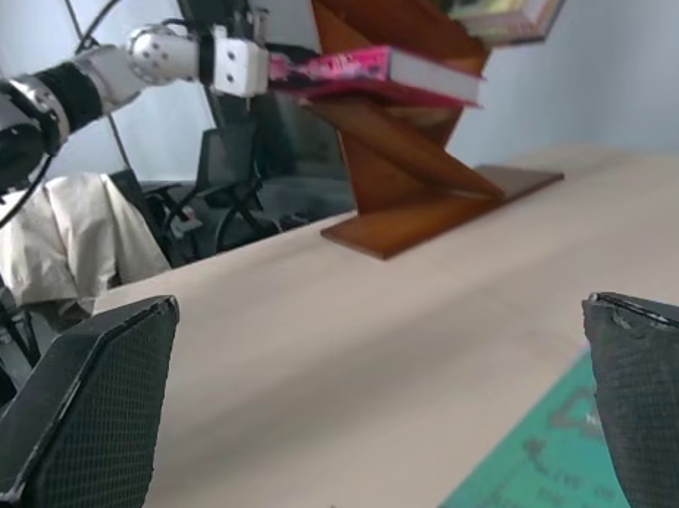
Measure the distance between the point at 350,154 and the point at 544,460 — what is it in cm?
53.9

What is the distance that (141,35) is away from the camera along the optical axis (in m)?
0.53

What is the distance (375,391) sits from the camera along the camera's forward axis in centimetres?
40.9

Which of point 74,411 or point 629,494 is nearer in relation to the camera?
point 74,411

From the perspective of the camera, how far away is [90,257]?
3.972ft

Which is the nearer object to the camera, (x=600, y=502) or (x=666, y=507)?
(x=666, y=507)

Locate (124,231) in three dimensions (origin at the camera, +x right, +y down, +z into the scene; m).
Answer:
(-0.485, -0.051, 1.295)

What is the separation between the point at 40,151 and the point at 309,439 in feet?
1.01

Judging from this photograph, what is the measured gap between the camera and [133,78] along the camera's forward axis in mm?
541

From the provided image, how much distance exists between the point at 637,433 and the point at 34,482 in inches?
3.03

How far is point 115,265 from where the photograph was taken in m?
1.27

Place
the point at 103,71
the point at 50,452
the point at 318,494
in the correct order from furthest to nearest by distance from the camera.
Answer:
1. the point at 103,71
2. the point at 318,494
3. the point at 50,452

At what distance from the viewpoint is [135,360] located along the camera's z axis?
8.0cm

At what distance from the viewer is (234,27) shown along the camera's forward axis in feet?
1.83

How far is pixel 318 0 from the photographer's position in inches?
24.73

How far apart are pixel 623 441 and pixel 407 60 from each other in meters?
0.52

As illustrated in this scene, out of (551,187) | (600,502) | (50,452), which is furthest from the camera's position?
(551,187)

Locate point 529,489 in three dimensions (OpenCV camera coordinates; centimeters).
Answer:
(8.6, 10.6, 26.1)

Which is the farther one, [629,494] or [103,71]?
[103,71]

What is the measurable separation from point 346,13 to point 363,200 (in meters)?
0.25

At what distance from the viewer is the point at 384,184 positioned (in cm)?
79.8

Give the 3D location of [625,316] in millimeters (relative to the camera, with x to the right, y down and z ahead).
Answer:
(43, 9, 88)

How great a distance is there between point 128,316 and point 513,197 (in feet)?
2.22
